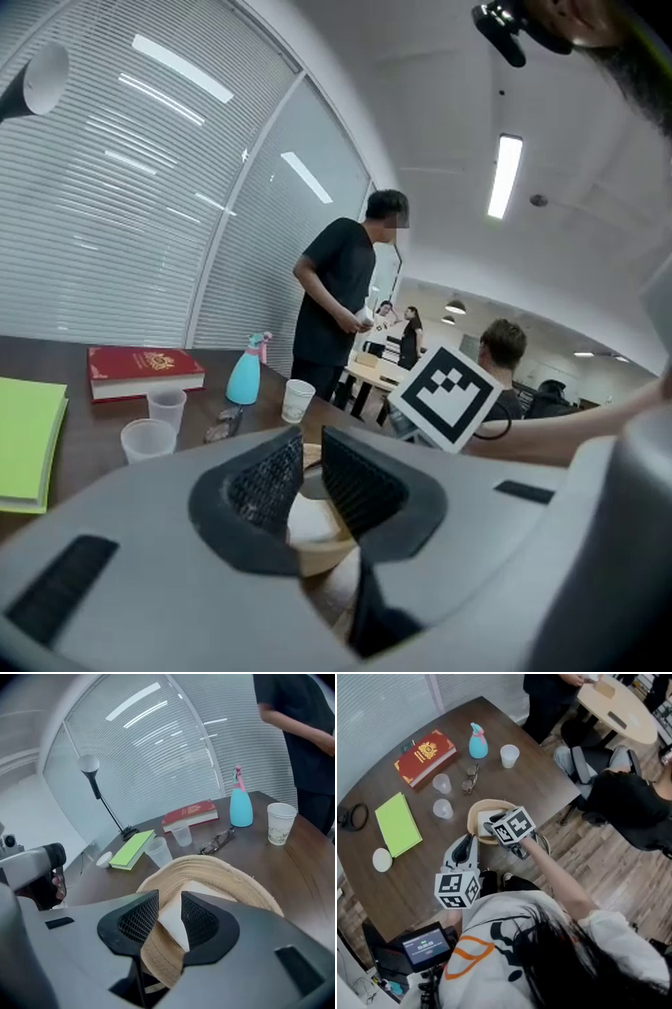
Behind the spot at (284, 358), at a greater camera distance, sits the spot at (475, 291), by 172.5cm.
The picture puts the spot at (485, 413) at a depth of 11.8cm.
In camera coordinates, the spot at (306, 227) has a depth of 111.1cm.
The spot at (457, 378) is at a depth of 13.3cm.
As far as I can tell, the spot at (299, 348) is 91.8cm from the camera.
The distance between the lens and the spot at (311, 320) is 88.8cm.
